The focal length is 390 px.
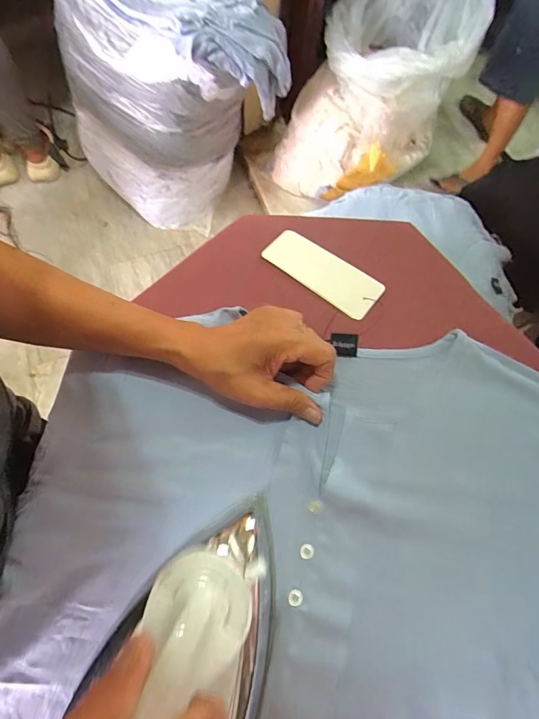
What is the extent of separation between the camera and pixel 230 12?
0.93 meters

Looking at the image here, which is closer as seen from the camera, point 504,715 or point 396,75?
point 504,715

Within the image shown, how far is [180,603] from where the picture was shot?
193 mm

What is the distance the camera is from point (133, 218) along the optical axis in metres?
1.45

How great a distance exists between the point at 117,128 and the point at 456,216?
1.05m

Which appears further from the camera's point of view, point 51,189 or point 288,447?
point 51,189

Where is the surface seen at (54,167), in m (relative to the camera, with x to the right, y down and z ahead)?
(-0.817, -0.727, 1.480)

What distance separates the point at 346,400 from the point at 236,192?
1.31 metres

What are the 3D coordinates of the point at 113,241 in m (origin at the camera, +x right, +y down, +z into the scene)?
(-0.556, -0.421, 1.395)

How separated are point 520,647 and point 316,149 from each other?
1.36 m

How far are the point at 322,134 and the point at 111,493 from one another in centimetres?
129.7

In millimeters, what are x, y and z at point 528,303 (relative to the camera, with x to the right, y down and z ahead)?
(458, -99, 689)

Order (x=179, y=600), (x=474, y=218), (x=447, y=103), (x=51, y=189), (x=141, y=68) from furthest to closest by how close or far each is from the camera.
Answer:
(x=447, y=103)
(x=51, y=189)
(x=141, y=68)
(x=474, y=218)
(x=179, y=600)

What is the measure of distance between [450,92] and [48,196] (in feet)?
5.87

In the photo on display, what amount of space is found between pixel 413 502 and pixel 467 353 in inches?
5.45

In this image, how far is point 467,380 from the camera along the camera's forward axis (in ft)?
1.11

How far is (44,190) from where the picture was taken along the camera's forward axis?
4.874ft

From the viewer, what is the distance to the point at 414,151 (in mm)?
1245

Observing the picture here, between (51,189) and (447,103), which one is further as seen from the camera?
(447,103)

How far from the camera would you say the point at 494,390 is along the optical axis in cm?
33.4

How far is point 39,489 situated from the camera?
0.32 meters

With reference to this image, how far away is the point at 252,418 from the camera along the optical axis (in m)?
0.34

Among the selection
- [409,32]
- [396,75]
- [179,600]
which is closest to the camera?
[179,600]
